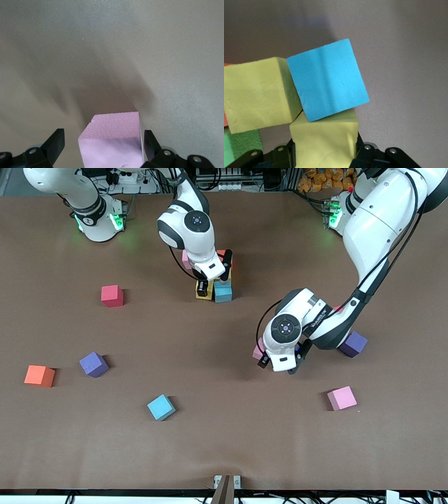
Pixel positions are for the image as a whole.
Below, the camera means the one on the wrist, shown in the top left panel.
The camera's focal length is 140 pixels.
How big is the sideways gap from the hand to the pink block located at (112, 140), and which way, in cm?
In the left-right direction, the pink block located at (112, 140) is displaced from the claw by 1.0 cm right.

